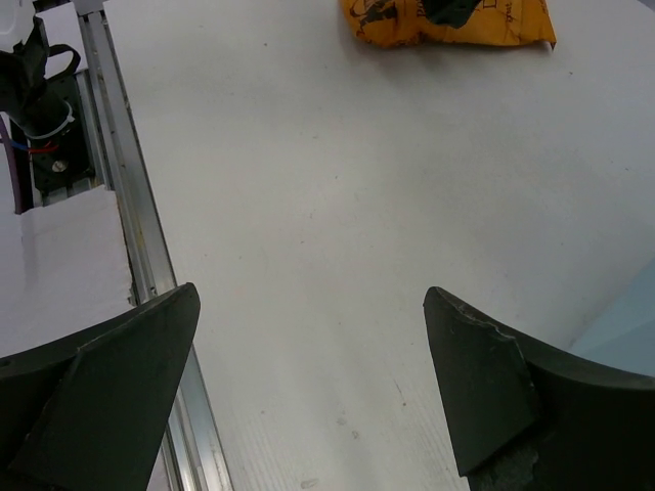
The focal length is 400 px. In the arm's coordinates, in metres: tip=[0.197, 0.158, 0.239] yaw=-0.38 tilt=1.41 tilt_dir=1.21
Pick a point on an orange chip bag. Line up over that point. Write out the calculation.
Orange chip bag: at (450, 26)
Where the gripper would land: (336, 400)
Gap right in the image ≈ 0.133 m
Gap up in the image ≈ 0.386 m
Image right, in the arm's axes = (cos(yaw), sin(yaw)) = (cos(-0.38), sin(-0.38)) = (0.929, -0.371)
Image up, in the arm's axes = (-sin(yaw), cos(yaw)) = (0.371, 0.929)
Move = gap right · image right + gap up · image up = 0.133 · (0.929, -0.371) + 0.386 · (0.371, 0.929) = (0.267, 0.309) m
Goal = tip + move = (0.197, 0.158) + (0.267, 0.309) = (0.464, 0.467) m
Length of the move = √(0.267² + 0.309²) = 0.408 m
Already lined up (within 0.02 m)? 0.408 ≥ 0.02, so no
